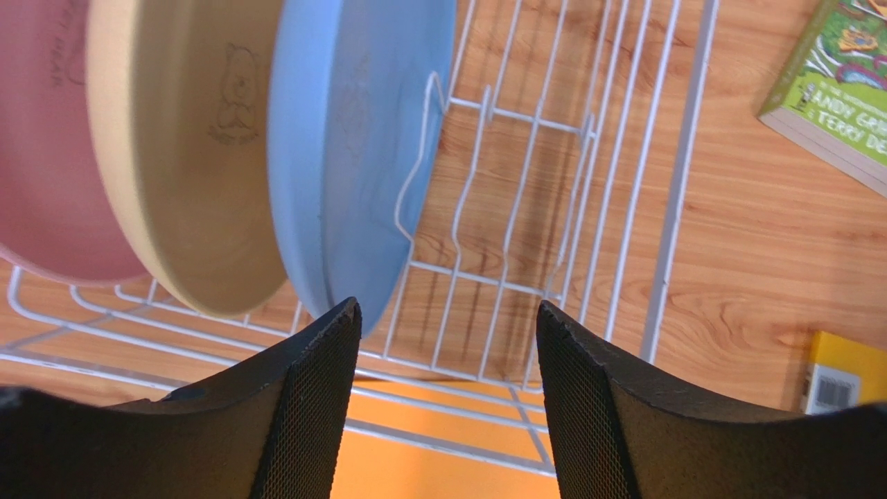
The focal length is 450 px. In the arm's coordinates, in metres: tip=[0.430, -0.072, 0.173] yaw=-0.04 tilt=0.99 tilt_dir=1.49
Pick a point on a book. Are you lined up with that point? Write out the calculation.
Book: at (823, 108)
Where the gripper would land if lowered straight down: (434, 308)
Gap right in the picture ≈ 0.268 m
Gap up in the picture ≈ 0.141 m
Picture right, in the arm's axes = (cos(yaw), sin(yaw)) = (cos(-0.04), sin(-0.04)) = (0.999, -0.040)
Picture up, in the arm's axes = (-sin(yaw), cos(yaw)) = (0.040, 0.999)
Move = gap right · picture right + gap up · picture up = 0.268 · (0.999, -0.040) + 0.141 · (0.040, 0.999) = (0.273, 0.130) m
New position = tip + move = (0.430, -0.072) + (0.273, 0.130) = (0.703, 0.058) m
Length of the move = √(0.273² + 0.130²) = 0.302 m
Lined up (within 0.02 m)? 0.302 ≥ 0.02, so no
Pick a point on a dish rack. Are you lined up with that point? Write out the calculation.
Dish rack: at (140, 305)
Where the gripper would land if lowered straight down: (434, 308)
Gap right in the picture ≈ -0.196 m
Gap up in the picture ≈ -0.002 m
Picture right, in the arm's axes = (cos(yaw), sin(yaw)) = (cos(-0.04), sin(-0.04)) = (0.999, -0.040)
Picture up, in the arm's axes = (-sin(yaw), cos(yaw)) = (0.040, 0.999)
Move = gap right · picture right + gap up · picture up = -0.196 · (0.999, -0.040) + (-0.002) · (0.040, 0.999) = (-0.196, 0.006) m
New position = tip + move = (0.430, -0.072) + (-0.196, 0.006) = (0.234, -0.066) m
Length of the move = √((-0.196)² + 0.006²) = 0.196 m
Lined up (within 0.02 m)? 0.196 ≥ 0.02, so no
